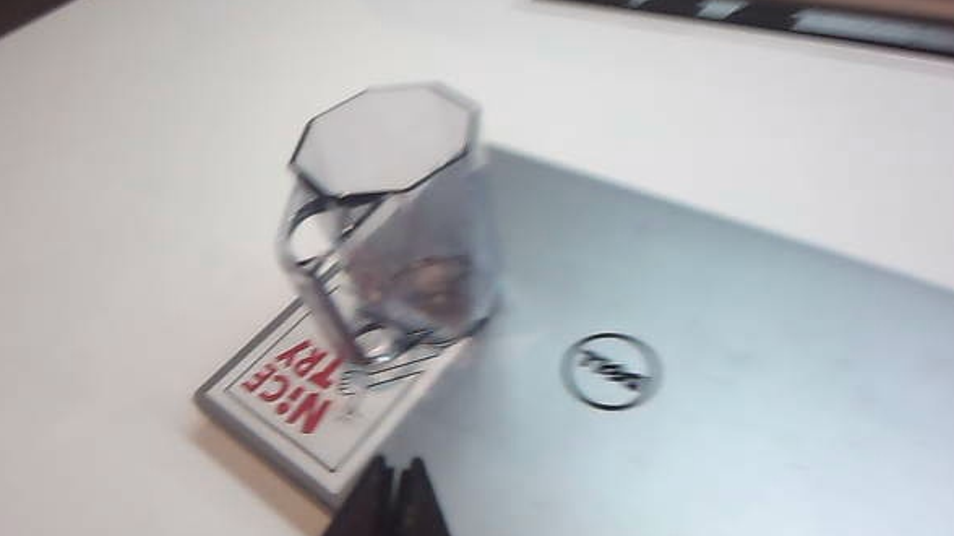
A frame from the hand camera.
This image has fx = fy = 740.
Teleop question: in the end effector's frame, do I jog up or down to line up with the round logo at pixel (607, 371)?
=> down
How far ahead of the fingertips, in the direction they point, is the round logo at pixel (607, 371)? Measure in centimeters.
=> 17.7 cm
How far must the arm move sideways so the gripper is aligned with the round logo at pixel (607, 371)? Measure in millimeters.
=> right by 66 mm
